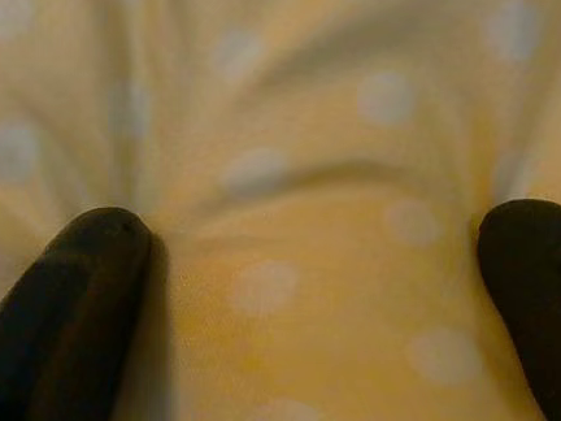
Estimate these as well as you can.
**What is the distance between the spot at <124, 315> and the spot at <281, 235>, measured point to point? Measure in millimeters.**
Best guess: 31 millimeters.

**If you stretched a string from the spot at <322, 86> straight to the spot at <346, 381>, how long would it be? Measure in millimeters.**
Best guess: 53 millimeters.

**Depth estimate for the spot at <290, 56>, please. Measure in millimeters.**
101 millimeters.

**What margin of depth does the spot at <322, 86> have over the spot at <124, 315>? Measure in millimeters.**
It's 21 millimeters farther away.

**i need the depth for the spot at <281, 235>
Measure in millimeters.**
I'd estimate 96 millimeters.

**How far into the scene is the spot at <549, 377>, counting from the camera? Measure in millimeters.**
Close to 76 millimeters.

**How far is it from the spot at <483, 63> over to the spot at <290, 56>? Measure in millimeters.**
Straight line: 38 millimeters.

